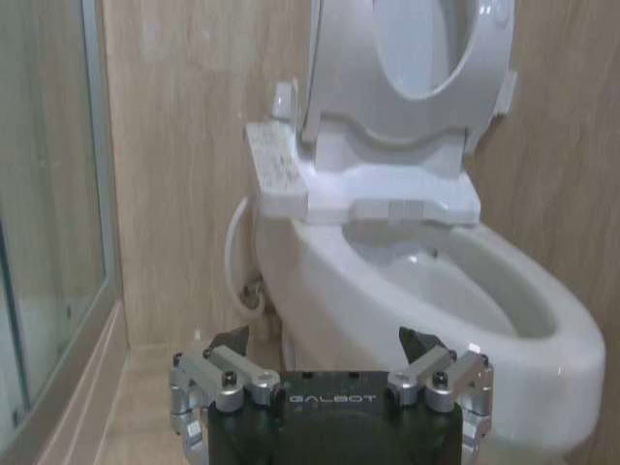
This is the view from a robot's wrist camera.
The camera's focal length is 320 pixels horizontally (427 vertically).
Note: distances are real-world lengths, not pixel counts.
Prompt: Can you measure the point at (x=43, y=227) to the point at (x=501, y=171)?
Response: Approximately 45.6 inches

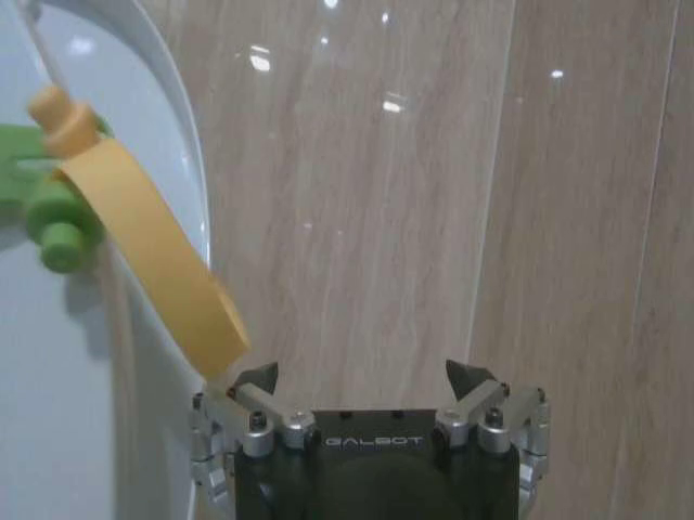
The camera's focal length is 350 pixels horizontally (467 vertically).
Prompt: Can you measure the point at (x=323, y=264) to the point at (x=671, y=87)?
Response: Approximately 15.0 inches

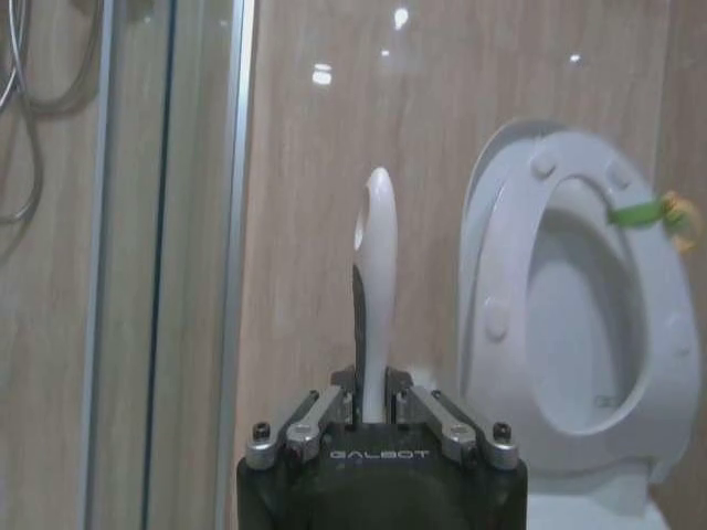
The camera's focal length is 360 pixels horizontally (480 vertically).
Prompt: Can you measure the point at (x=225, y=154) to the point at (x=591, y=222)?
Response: Approximately 30.2 inches

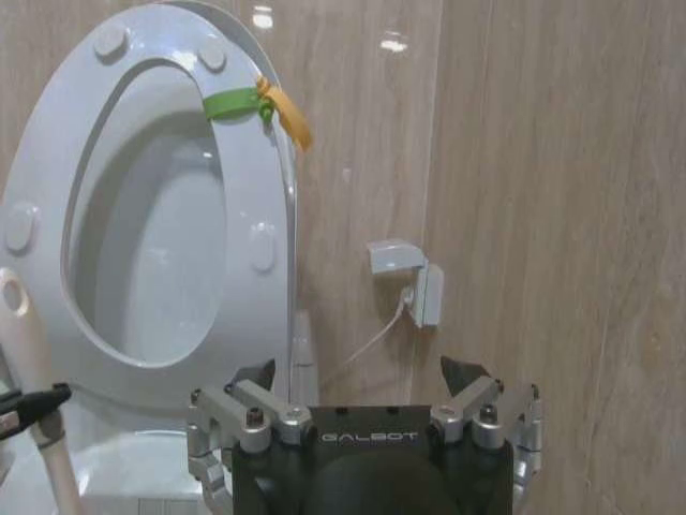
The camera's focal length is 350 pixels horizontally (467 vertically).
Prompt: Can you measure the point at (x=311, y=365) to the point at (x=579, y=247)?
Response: Approximately 16.5 inches

